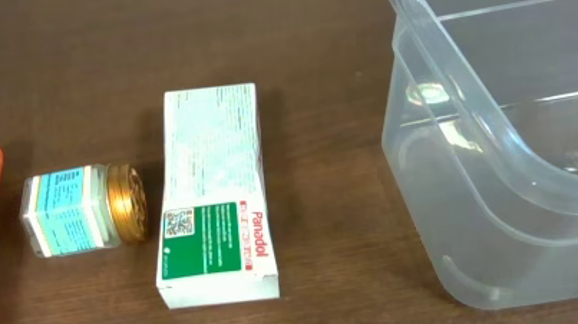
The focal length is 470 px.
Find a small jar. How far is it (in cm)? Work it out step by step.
Location: (85, 204)
Endpoints: (22, 219), (144, 199)
Span in the image = sqrt((144 - 22)**2 + (219 - 199)**2) = 124 px
Physical span ~ 5.6 cm
Depth = focal length * physical span / span in the image = 470 * 5.6 / 124 = 21.2 cm
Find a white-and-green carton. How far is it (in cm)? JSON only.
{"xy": [215, 264], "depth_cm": 19.8}
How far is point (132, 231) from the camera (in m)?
0.223
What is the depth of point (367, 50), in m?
0.309
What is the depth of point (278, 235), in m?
0.235
